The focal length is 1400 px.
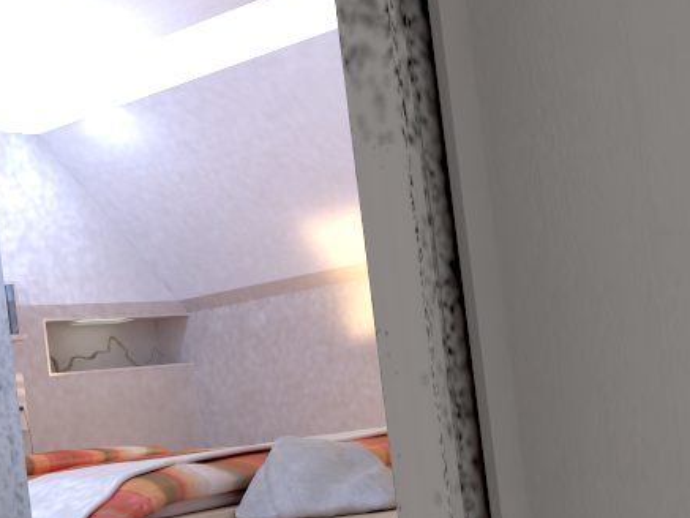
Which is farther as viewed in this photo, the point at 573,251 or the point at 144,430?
the point at 144,430

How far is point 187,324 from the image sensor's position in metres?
8.03

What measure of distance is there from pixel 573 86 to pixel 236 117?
5327 millimetres

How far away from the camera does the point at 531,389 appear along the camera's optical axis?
4.92 ft

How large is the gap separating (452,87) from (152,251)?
250 inches

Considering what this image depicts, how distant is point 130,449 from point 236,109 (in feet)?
5.55

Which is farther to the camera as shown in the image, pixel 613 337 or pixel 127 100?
pixel 127 100

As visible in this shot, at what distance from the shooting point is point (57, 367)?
24.5ft

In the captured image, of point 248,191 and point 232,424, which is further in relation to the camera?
point 232,424

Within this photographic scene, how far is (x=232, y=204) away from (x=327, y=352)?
36.1 inches

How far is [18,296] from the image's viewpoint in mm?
7147

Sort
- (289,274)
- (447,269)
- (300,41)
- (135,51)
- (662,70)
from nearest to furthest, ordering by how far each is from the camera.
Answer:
(662,70) < (447,269) < (300,41) < (135,51) < (289,274)

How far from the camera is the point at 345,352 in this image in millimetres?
7257

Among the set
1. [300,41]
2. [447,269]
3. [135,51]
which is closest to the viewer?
[447,269]

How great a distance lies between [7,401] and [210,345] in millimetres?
5813

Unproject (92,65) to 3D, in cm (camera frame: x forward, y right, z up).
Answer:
(688, -122, 92)

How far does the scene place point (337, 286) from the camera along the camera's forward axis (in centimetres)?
729

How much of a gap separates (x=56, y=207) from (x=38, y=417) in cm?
112

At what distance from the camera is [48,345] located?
25.0 feet

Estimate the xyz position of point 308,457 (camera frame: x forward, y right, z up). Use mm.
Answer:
(4024, -106, -574)

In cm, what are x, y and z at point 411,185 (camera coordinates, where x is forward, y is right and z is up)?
(139, 7, 7)

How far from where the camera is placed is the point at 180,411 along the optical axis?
25.7 feet

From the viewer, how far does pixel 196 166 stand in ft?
23.3
